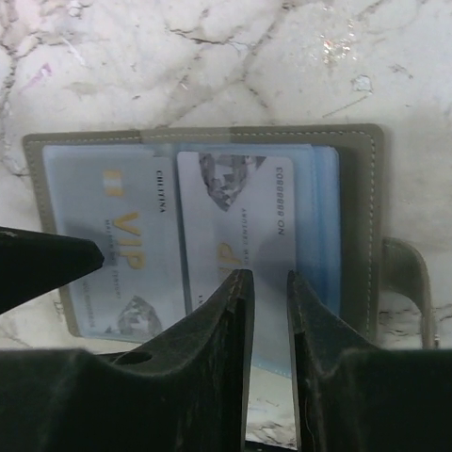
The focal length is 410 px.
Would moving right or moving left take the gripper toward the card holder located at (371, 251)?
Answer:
right
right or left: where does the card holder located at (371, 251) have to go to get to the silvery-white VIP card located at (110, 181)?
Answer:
left
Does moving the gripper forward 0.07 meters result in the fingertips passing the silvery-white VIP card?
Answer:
Yes.
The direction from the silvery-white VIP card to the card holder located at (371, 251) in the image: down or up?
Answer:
down
